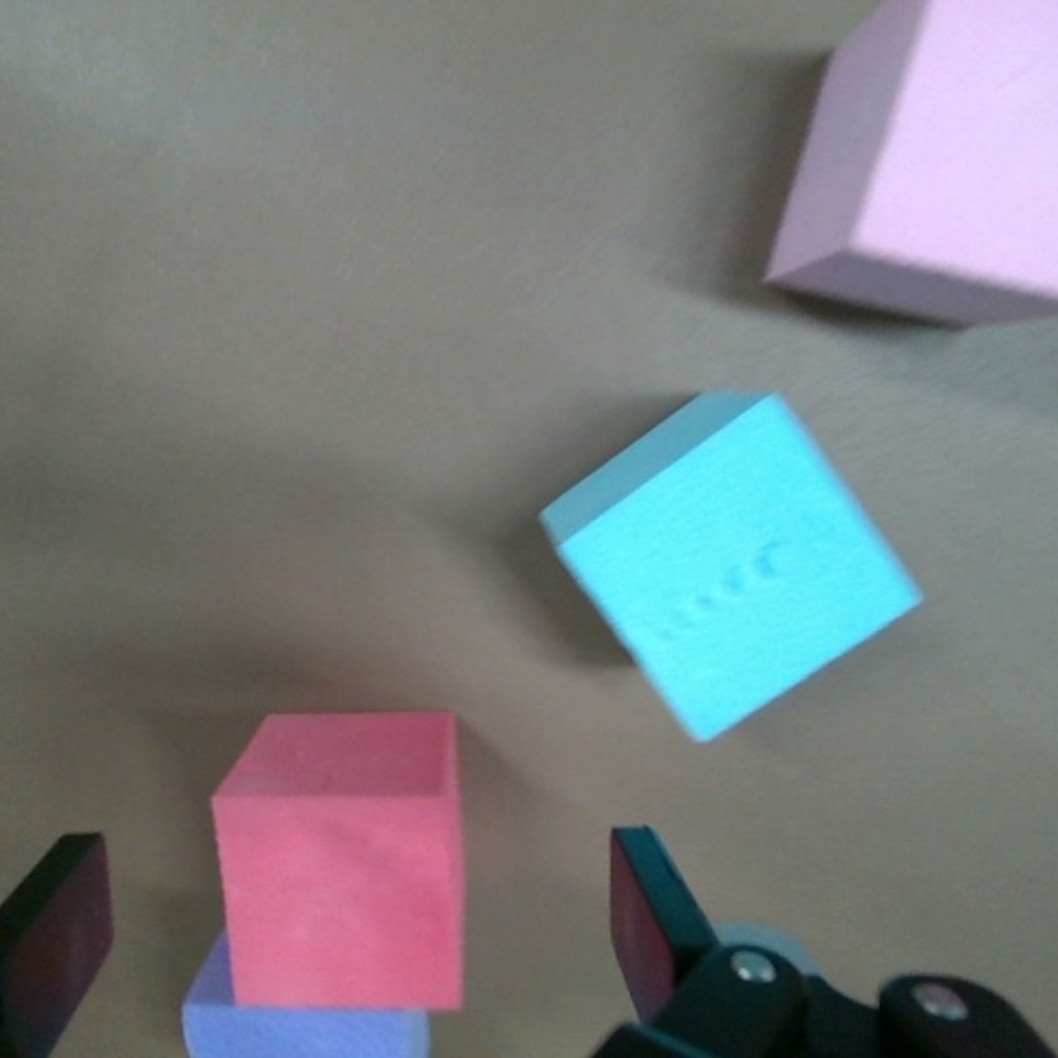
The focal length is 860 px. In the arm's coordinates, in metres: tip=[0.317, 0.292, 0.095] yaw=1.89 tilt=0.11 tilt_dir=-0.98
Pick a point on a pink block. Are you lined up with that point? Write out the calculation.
Pink block: pixel (336, 810)
Spot straight below the gripper: (412, 679)
Error right in the image ≈ -0.013 m
Error up in the image ≈ -0.014 m
Image right, in the arm's axes = (cos(yaw), sin(yaw)) = (cos(1.89), sin(1.89)) = (-0.314, 0.949)
Image up, in the arm's axes = (-sin(yaw), cos(yaw)) = (-0.949, -0.314)
Move = error right × image right + error up × image up = -0.013 × (-0.314, 0.949) + (-0.014) × (-0.949, -0.314) = (0.017, -0.008) m
Goal = tip + move = (0.317, 0.292) + (0.017, -0.008) = (0.334, 0.284) m
Distance to move = √(0.017² + (-0.008)²) = 0.019 m
Lined up (within 0.02 m)? 0.019 < 0.02, so yes
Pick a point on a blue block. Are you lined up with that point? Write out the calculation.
Blue block: pixel (728, 556)
Spot straight below the gripper: (412, 679)
Error right in the image ≈ 0.077 m
Error up in the image ≈ 0.048 m
Image right, in the arm's axes = (cos(yaw), sin(yaw)) = (cos(1.89), sin(1.89)) = (-0.314, 0.949)
Image up, in the arm's axes = (-sin(yaw), cos(yaw)) = (-0.949, -0.314)
Move = error right × image right + error up × image up = 0.077 × (-0.314, 0.949) + 0.048 × (-0.949, -0.314) = (-0.070, 0.058) m
Goal = tip + move = (0.317, 0.292) + (-0.070, 0.058) = (0.247, 0.350) m
Distance to move = √((-0.070)² + 0.058²) = 0.091 m
Lined up (within 0.02 m)? 0.091 ≥ 0.02, so no
